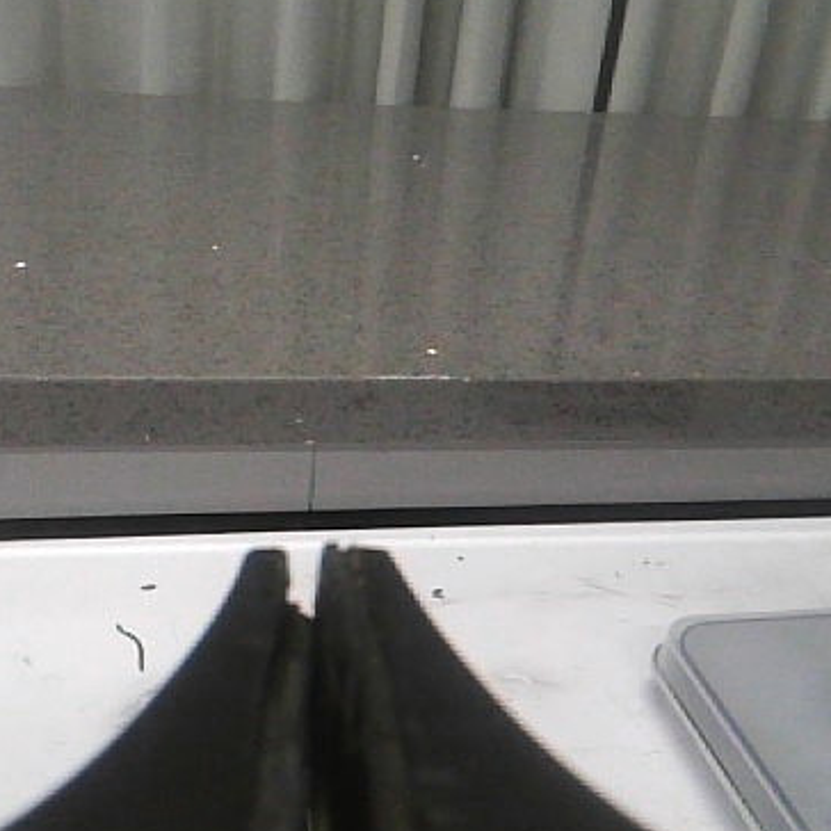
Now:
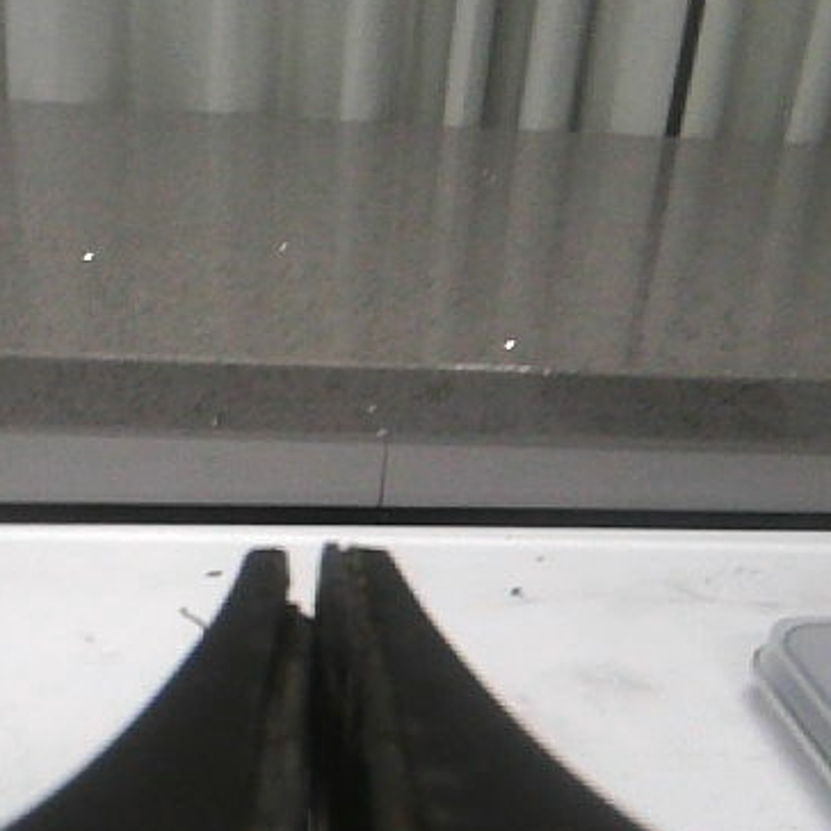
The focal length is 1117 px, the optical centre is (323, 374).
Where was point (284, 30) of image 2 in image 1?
[216, 9]
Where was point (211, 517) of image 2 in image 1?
[139, 528]
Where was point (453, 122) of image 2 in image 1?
[386, 100]
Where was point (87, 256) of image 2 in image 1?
[19, 265]
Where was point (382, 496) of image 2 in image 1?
[310, 501]
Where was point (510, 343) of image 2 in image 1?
[434, 350]
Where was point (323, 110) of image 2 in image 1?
[257, 89]
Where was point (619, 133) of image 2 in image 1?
[548, 111]
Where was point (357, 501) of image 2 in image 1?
[286, 507]
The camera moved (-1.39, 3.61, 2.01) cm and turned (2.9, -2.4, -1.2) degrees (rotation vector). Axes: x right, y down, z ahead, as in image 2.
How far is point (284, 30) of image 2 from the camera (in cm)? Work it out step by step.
Match in image 1: (216, 9)
Lens distortion: small
With the camera's turn undone = (216, 9) rotated by (-2.9, 2.4, 1.2) degrees = (271, 70)
Disparity in y = 70 - 30 = 40 px
Pixels from centre = 70 - 374 = -304 px
Depth = (focal length * move down - pixels from centre * move ahead) / disparity = (1117 * 3.61 - (-304) * 2.01) / 40 = (4032.37 - (-611.04)) / 40 = 4643.41 / 40 = 116.1 cm
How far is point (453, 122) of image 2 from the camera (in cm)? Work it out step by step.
Match in image 1: (386, 100)
Lens distortion: small
With the camera's turn undone = (386, 100) rotated by (-2.9, 2.4, 1.2) degrees = (437, 160)
Disparity in y = 160 - 122 = 38 px
Pixels from centre = 160 - 374 = -214 px
Depth = (focal length * move down - pixels from centre * move ahead) / disparity = (1117 * 3.61 - (-214) * 2.01) / 38 = (4032.37 - (-430.14)) / 38 = 4462.51 / 38 = 117.4 cm
